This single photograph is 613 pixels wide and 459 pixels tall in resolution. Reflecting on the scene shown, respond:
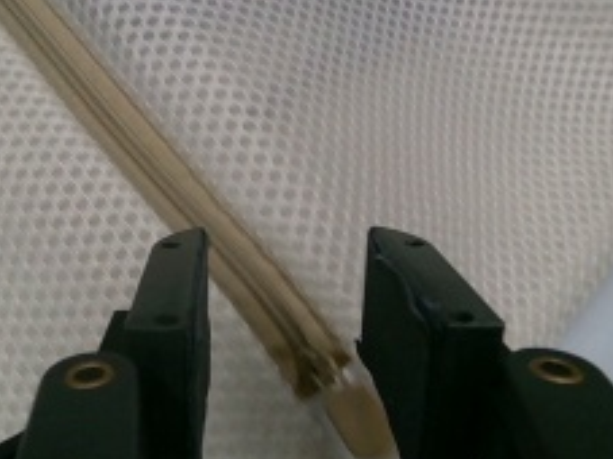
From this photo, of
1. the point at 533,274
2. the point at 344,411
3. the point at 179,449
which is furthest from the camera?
the point at 533,274

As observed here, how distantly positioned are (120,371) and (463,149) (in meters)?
0.156

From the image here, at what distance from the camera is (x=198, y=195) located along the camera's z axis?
0.139 meters

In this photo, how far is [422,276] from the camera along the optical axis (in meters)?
0.088

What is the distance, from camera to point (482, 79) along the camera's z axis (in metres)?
0.214

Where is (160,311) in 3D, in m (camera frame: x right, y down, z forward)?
(-0.019, 0.011, 0.075)

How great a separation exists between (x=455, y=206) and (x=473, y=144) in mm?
27

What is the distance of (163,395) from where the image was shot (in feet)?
0.236

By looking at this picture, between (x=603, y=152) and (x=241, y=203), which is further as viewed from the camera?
(x=603, y=152)

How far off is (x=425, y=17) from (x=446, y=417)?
16.8cm

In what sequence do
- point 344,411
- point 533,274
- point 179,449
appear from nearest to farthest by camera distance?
point 179,449 → point 344,411 → point 533,274

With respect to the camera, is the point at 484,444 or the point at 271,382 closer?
the point at 484,444

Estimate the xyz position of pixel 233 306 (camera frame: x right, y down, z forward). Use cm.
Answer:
(-1.7, 1.7, 13.2)

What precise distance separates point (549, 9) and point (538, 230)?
0.091 metres

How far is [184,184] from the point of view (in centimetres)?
14.0

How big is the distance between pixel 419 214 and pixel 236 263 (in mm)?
69

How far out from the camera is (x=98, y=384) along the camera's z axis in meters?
0.064

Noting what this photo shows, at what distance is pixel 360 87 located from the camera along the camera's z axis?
0.191 metres

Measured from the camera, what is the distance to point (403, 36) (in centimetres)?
20.6

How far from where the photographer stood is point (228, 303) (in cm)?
13.3

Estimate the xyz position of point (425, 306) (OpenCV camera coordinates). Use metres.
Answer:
(0.015, 0.010, 0.080)

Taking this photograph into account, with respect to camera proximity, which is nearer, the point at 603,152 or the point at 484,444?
the point at 484,444

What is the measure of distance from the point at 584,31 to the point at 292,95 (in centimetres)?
12.1
